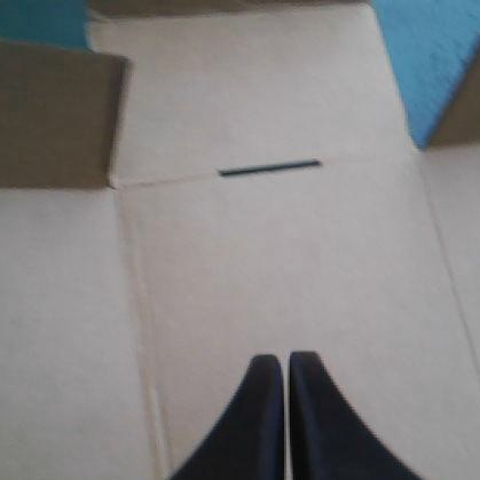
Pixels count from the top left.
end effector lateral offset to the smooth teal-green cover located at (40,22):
Left by 13.6 cm.
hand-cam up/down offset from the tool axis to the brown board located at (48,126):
Up by 2.7 cm.
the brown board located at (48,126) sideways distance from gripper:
Left by 11.6 cm.
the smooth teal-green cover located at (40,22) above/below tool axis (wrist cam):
Up by 7.6 cm.
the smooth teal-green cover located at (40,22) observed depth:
32.8 cm.
